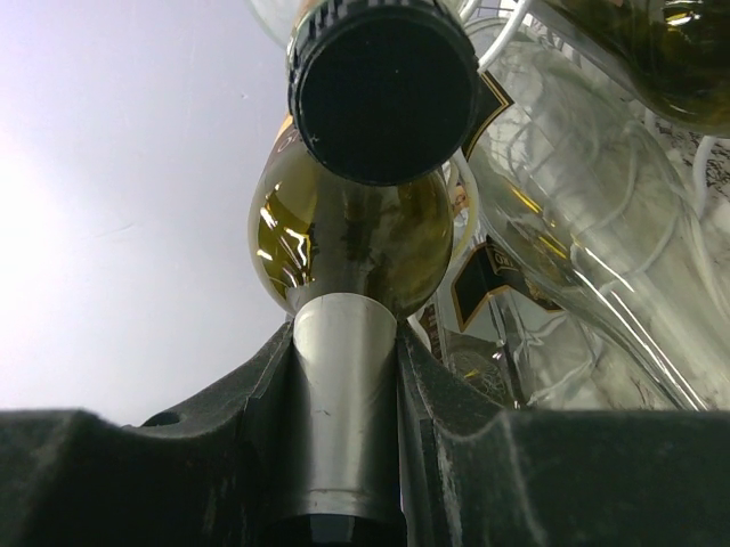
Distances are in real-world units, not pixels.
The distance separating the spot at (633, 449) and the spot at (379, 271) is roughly 10 cm.
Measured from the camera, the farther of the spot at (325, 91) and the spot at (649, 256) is the spot at (649, 256).
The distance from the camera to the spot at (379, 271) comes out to 13 cm.
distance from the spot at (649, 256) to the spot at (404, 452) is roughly 13 cm
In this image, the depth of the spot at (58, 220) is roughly 51 cm.
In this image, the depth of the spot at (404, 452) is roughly 10 cm.
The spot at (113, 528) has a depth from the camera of 4 cm.
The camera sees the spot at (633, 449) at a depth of 3 cm.
